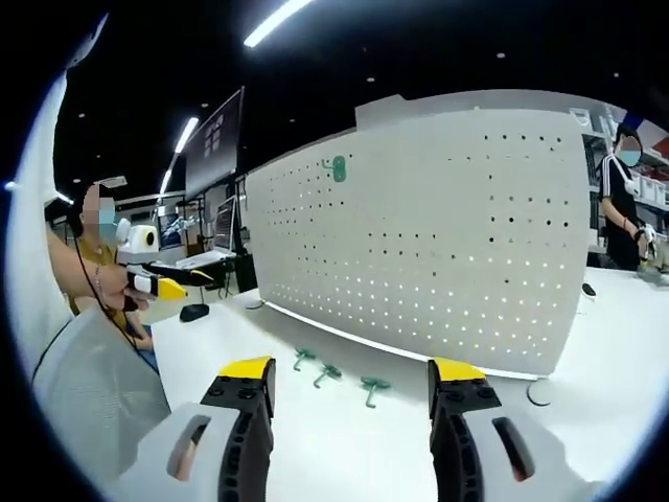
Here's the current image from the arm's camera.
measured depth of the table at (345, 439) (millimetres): 190
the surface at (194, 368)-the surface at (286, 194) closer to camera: surface at (194, 368)
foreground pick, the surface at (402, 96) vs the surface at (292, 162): surface at (292, 162)
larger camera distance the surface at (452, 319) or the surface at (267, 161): surface at (267, 161)
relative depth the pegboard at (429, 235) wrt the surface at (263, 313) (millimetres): -265
